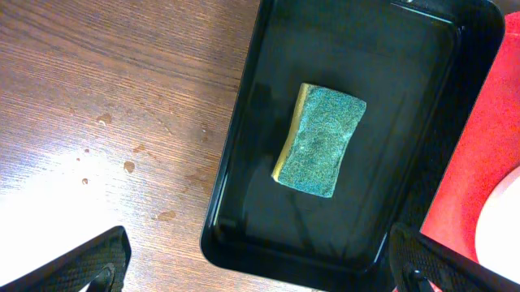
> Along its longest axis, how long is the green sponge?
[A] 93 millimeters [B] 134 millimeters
A
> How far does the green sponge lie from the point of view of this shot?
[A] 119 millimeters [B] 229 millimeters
B
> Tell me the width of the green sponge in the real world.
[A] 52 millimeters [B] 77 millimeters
A
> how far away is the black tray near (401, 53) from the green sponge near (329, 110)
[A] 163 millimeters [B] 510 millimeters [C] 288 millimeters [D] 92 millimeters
D
